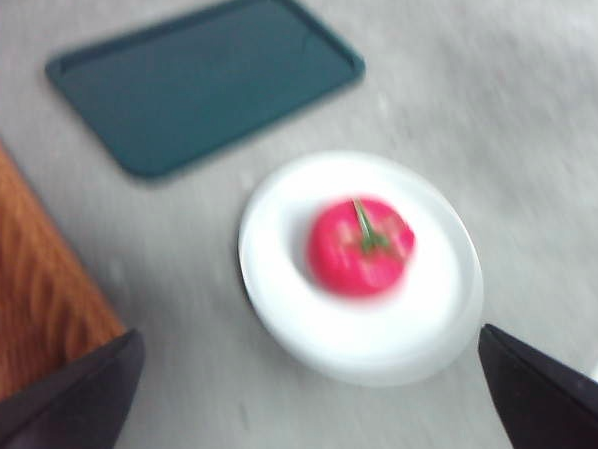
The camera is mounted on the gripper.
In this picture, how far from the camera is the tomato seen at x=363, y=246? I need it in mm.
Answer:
305 millimetres
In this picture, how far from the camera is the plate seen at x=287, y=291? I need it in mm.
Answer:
336 millimetres
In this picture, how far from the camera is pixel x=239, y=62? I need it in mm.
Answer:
450 millimetres
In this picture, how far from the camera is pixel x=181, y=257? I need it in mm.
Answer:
339 millimetres
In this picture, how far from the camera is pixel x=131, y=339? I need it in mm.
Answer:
117 millimetres
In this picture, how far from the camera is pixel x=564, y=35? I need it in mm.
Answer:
582 millimetres
